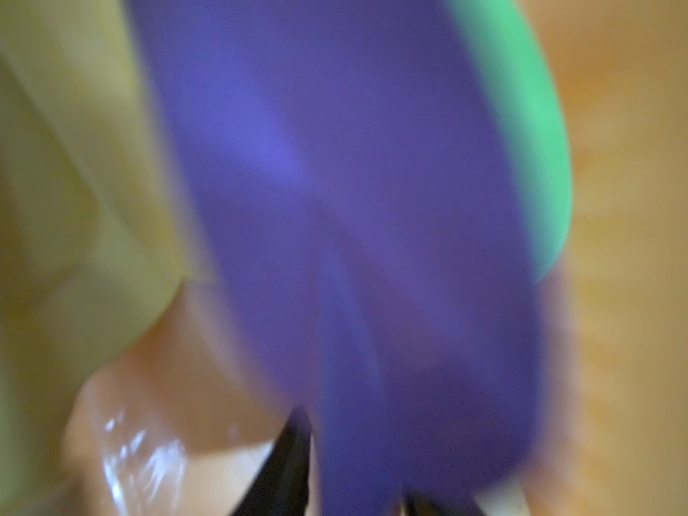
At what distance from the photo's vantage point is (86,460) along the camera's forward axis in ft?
0.306

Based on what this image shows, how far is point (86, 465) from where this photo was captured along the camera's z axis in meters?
0.094

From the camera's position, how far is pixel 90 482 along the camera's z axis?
94mm

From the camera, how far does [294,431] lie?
3.28 inches

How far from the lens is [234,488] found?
0.094 meters

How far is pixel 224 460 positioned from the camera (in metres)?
0.092

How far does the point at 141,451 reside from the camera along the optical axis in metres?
0.093

